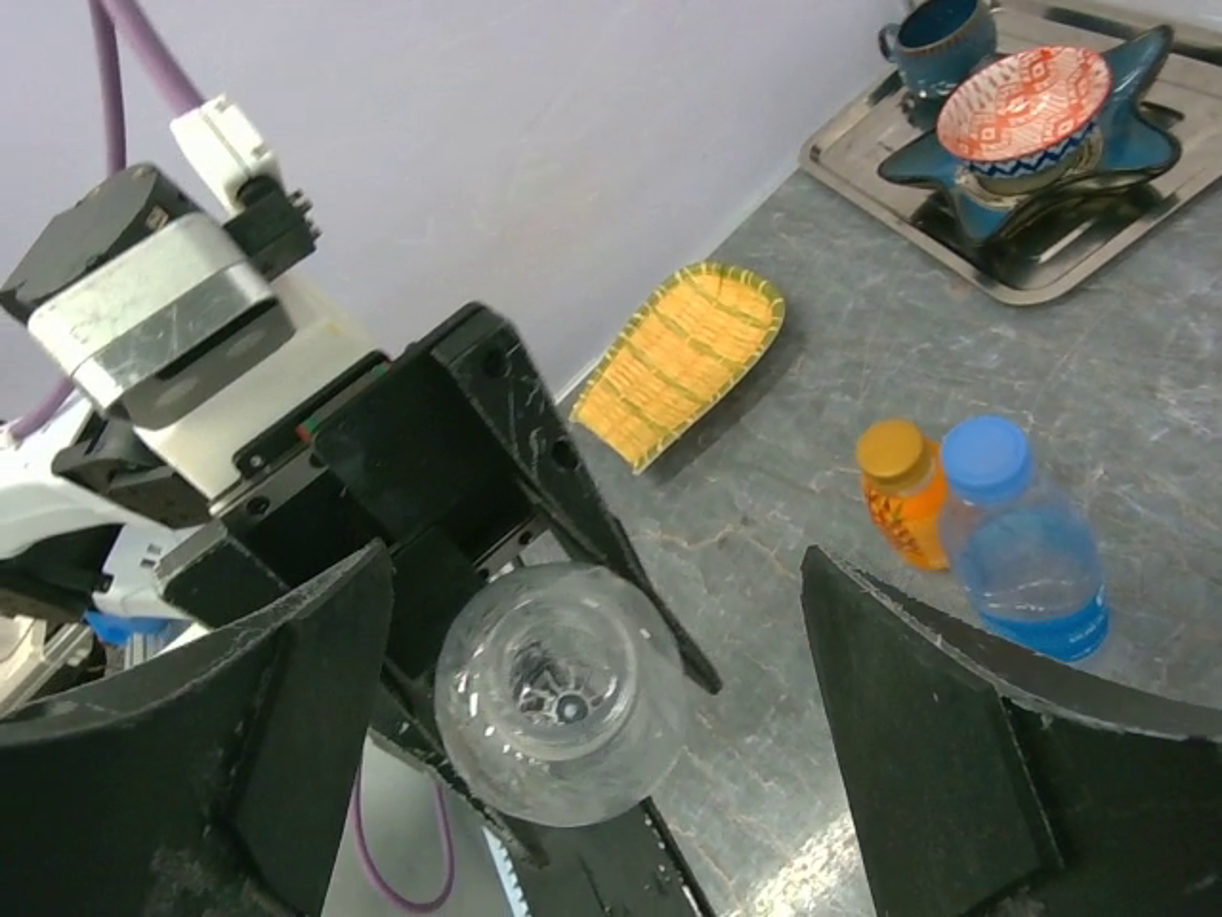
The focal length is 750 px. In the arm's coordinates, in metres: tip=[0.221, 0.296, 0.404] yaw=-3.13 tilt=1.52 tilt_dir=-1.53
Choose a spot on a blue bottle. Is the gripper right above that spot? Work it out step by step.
Blue bottle: at (1016, 539)
Spot straight below the gripper: (978, 852)
Gap right in the picture ≈ 0.074 m
Gap up in the picture ≈ 0.088 m
Picture right, in the arm's axes = (cos(yaw), sin(yaw)) = (cos(-3.13), sin(-3.13)) = (-1.000, -0.012)
Picture up, in the arm's axes = (-sin(yaw), cos(yaw)) = (0.012, -1.000)
Move = gap right · picture right + gap up · picture up = 0.074 · (-1.000, -0.012) + 0.088 · (0.012, -1.000) = (-0.073, -0.089) m
Target = tip + move = (0.221, 0.296) + (-0.073, -0.089) = (0.148, 0.207) m
Length of the move = √((-0.073)² + (-0.089)²) = 0.115 m
Lined up (within 0.02 m)? 0.115 ≥ 0.02, so no
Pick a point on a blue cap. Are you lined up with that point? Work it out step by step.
Blue cap: at (986, 453)
Spot straight below the gripper: (978, 852)
Gap right in the picture ≈ 0.074 m
Gap up in the picture ≈ 0.102 m
Picture right, in the arm's axes = (cos(yaw), sin(yaw)) = (cos(-3.13), sin(-3.13)) = (-1.000, -0.012)
Picture up, in the arm's axes = (-sin(yaw), cos(yaw)) = (0.012, -1.000)
Move = gap right · picture right + gap up · picture up = 0.074 · (-1.000, -0.012) + 0.102 · (0.012, -1.000) = (-0.073, -0.103) m
Target = tip + move = (0.221, 0.296) + (-0.073, -0.103) = (0.148, 0.193) m
Length of the move = √((-0.073)² + (-0.103)²) = 0.126 m
Lined up (within 0.02 m)? 0.126 ≥ 0.02, so no
